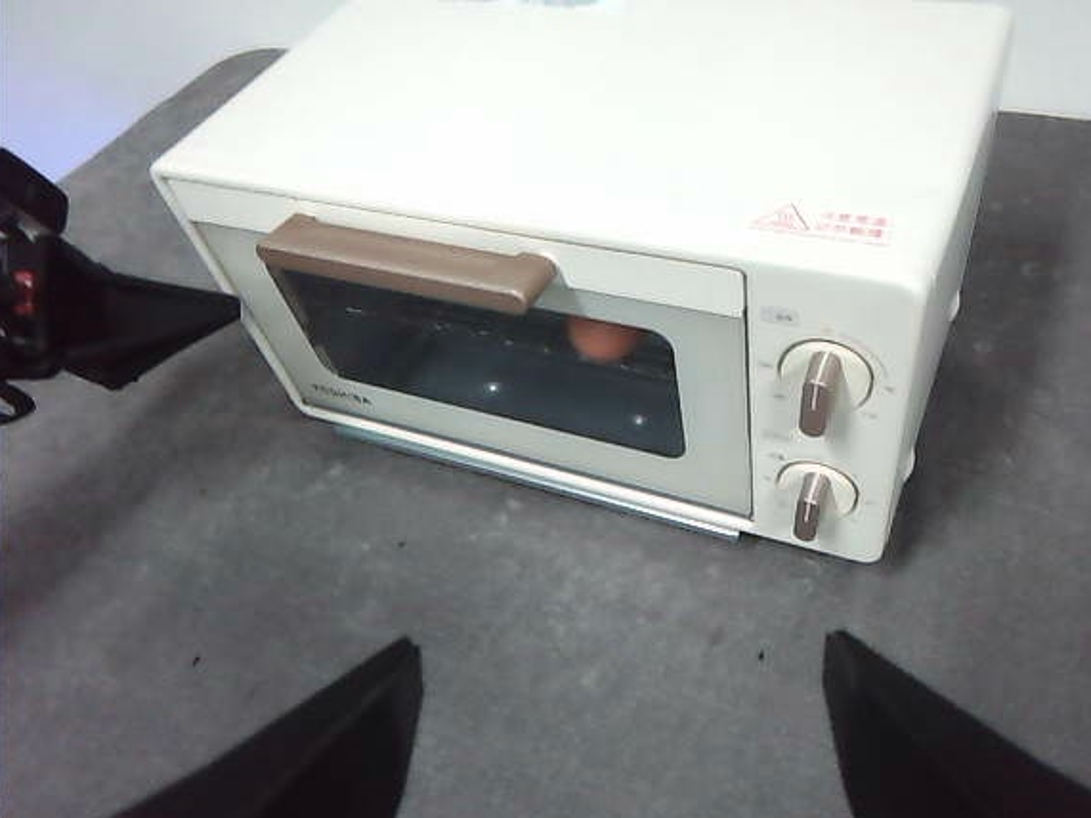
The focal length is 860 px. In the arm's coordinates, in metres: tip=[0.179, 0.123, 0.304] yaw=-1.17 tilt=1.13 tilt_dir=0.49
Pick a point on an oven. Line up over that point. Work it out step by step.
Oven: at (627, 117)
Going straight down, the gripper lands: below the picture
Error right in the picture ~ -0.010 m
Error up in the picture ~ 0.307 m
Picture right, in the arm's axes = (cos(yaw), sin(yaw)) = (cos(-1.17), sin(-1.17)) = (0.390, -0.921)
Picture up, in the arm's axes = (-sin(yaw), cos(yaw)) = (0.921, 0.390)
Move = error right * picture right + error up * picture up = -0.010 * (0.390, -0.921) + 0.307 * (0.921, 0.390) = (0.279, 0.129) m
Target = tip + move = (0.179, 0.123) + (0.279, 0.129) = (0.458, 0.252) m
Length of the move = sqrt(0.279**2 + 0.129**2) = 0.307 m
Lined up before moving (within 0.02 m)? 0.307 >= 0.02, so no
